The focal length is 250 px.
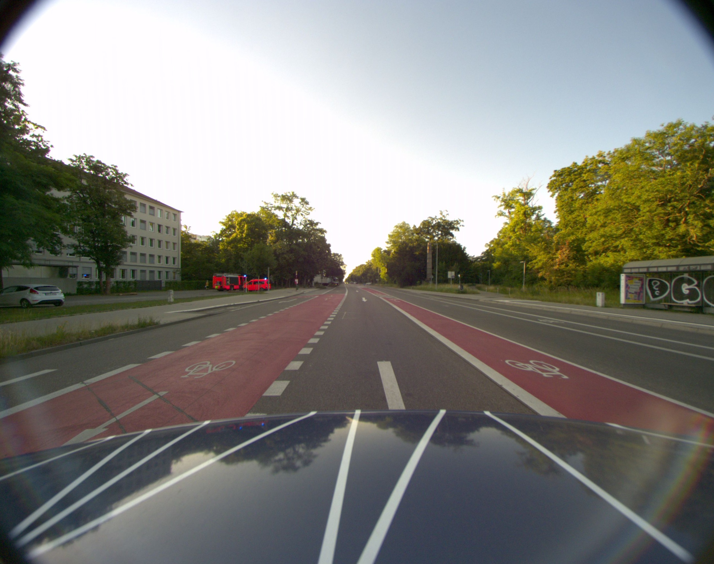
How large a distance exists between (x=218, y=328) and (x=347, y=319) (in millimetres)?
5156

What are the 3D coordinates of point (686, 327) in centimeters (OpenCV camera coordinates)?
(1245, 160, 953)

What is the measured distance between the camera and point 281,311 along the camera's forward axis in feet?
48.0

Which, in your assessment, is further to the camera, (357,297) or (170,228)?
(170,228)

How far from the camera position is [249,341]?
23.9ft

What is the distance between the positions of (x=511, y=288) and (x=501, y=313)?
33112 millimetres

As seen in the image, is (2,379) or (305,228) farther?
(305,228)

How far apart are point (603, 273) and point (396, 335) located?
29017mm

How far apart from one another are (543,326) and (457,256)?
55.6m

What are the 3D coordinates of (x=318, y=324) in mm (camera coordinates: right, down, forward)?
(-1619, 1576, 10019)

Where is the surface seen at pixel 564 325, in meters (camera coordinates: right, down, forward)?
(8.38, 1.67, 10.18)

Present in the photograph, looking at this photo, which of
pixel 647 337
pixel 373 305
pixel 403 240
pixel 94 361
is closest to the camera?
pixel 94 361

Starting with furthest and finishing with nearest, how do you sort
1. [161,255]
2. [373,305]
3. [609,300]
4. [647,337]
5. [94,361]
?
[161,255] > [609,300] > [373,305] > [647,337] > [94,361]

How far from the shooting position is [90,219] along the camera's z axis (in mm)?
29938

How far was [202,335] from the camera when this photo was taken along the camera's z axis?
27.6 ft

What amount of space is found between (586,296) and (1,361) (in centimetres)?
2954

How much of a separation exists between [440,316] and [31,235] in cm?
2288

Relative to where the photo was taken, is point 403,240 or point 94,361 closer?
point 94,361

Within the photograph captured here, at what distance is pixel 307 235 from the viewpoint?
5605cm

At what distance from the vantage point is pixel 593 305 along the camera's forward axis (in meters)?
17.4

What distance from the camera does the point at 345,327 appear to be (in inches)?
369

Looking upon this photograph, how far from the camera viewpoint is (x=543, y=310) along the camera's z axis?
1573 cm

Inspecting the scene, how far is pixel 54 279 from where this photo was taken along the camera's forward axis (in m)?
28.2
